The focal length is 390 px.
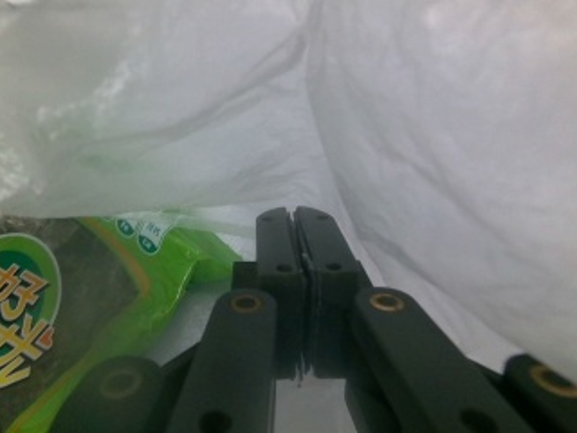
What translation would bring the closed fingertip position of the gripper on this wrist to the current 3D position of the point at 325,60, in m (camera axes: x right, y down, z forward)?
(0.014, -0.063, 0.031)

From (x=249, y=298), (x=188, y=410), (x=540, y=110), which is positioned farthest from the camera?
(x=540, y=110)

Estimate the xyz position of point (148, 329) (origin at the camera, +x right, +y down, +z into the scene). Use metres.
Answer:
(-0.040, 0.033, 0.110)

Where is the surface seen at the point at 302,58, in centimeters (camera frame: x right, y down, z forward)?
(0.5, -6.0, 14.9)

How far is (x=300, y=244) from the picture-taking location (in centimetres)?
8.9

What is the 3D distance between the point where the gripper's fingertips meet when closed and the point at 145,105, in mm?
75

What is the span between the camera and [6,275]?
12.2 cm

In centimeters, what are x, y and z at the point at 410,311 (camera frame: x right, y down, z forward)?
(2.0, 1.6, 6.8)

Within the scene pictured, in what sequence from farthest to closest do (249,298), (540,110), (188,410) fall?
(540,110)
(249,298)
(188,410)

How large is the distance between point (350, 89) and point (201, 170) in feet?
0.198

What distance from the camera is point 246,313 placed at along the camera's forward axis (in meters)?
0.065

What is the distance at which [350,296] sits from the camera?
77 mm

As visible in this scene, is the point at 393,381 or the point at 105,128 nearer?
the point at 393,381

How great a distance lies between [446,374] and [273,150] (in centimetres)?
10.2

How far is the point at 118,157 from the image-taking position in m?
0.137

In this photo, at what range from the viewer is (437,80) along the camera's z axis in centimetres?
13.1

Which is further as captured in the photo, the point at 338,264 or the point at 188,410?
the point at 338,264

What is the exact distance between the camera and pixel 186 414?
4.7cm

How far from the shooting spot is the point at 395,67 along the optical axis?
13.6 centimetres

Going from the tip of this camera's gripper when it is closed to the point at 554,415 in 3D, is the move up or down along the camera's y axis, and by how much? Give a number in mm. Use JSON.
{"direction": "down", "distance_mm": 20}

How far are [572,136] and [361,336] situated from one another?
0.090 m

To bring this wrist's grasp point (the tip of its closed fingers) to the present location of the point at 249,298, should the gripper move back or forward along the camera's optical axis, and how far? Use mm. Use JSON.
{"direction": "back", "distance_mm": 43}

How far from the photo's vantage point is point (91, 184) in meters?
0.133

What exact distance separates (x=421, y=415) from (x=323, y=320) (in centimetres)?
3.0

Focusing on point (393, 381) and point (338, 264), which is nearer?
point (393, 381)

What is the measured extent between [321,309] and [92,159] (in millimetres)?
104
